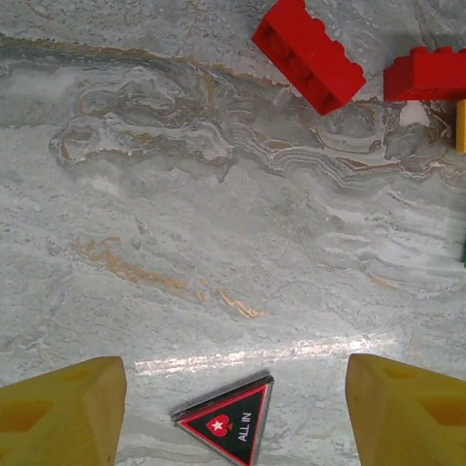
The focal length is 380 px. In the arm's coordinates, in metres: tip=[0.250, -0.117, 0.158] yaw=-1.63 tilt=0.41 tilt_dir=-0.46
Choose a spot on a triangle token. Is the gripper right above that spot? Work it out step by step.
Triangle token: pixel (226, 419)
Where the gripper would land: (195, 273)
Error right in the image: about 0.019 m
Error up in the image: about -0.096 m
Image right, in the arm's axes = (cos(yaw), sin(yaw)) = (cos(-1.63), sin(-1.63)) = (-0.059, -0.998)
Image up, in the arm's axes = (-sin(yaw), cos(yaw)) = (0.998, -0.059)
Move = error right * image right + error up * image up = 0.019 * (-0.059, -0.998) + (-0.096) * (0.998, -0.059) = (-0.097, -0.013) m
New position = tip + move = (0.250, -0.117) + (-0.097, -0.013) = (0.153, -0.130) m
Length of the move = sqrt((-0.097)^2 + (-0.013)^2) = 0.098 m
Lined up (within 0.02 m)? 0.098 >= 0.02, so no
